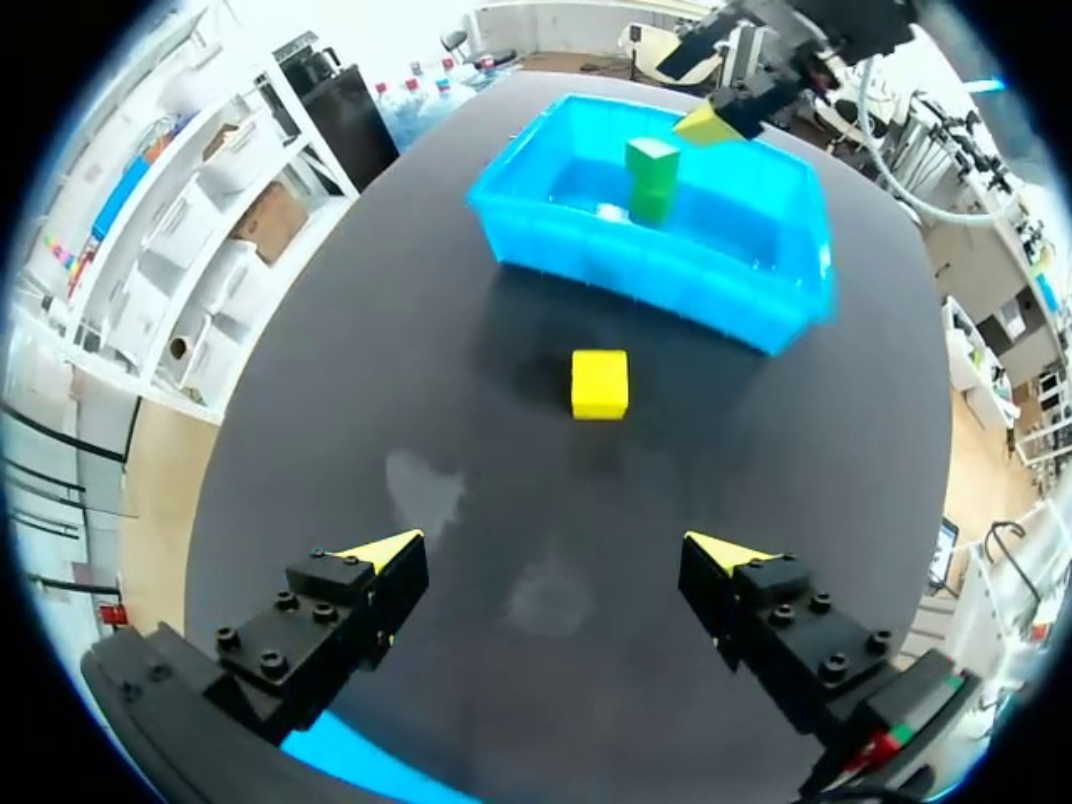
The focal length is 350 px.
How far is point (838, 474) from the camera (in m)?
0.188
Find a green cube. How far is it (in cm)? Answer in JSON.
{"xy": [654, 159], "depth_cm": 19.4}
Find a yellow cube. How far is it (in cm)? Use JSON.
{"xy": [600, 369], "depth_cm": 19.0}
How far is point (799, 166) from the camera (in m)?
0.179
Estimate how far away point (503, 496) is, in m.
0.206
